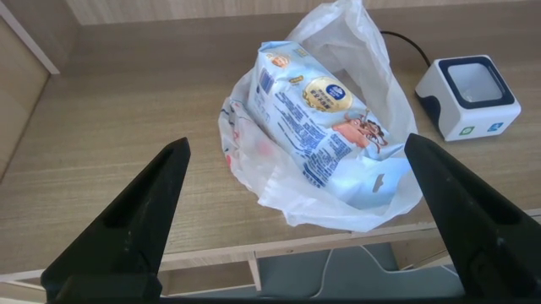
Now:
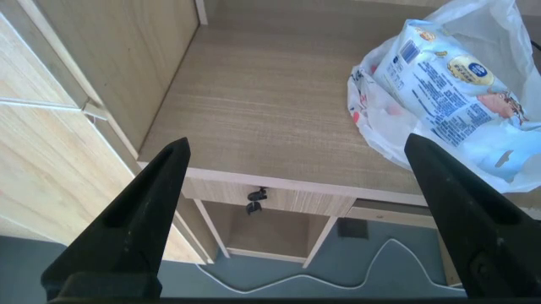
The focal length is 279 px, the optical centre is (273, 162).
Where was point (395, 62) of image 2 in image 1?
[258, 92]
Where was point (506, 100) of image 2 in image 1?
[362, 125]
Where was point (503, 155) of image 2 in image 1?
[377, 179]
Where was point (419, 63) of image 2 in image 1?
[276, 94]
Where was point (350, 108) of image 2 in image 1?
[224, 149]
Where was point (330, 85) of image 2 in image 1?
[205, 123]
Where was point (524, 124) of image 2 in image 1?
[382, 150]
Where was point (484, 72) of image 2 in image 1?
[342, 93]
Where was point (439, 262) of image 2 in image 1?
[388, 248]
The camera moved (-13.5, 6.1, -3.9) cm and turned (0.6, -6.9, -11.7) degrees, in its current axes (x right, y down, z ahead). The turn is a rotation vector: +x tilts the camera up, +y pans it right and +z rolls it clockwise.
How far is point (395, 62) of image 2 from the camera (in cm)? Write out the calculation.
In image 1: (258, 92)
Lens distortion: small
With the camera's turn undone = (258, 92) rotated by (-0.6, 6.9, 11.7) degrees = (306, 97)
Parallax in x = 306 - 395 = -89 px
Pixels from centre = 306 - 273 = 33 px
Depth = (focal length * move right - pixels from centre * move ahead) / parallax = (279 * (-13.5) - 33 * (-3.9)) / (-89) = (-3766.5 - (-128.7)) / (-89) = -3637.8 / (-89) = 40.9 cm
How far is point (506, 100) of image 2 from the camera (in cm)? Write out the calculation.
In image 1: (362, 125)
Lens distortion: small
With the camera's turn undone = (362, 125) rotated by (-0.6, 6.9, 11.7) degrees = (406, 149)
Parallax in x = 406 - 506 = -100 px
Pixels from centre = 406 - 273 = 133 px
Depth = (focal length * move right - pixels from centre * move ahead) / parallax = (279 * (-13.5) - 133 * (-3.9)) / (-100) = (-3766.5 - (-518.7)) / (-100) = -3247.8 / (-100) = 32.5 cm
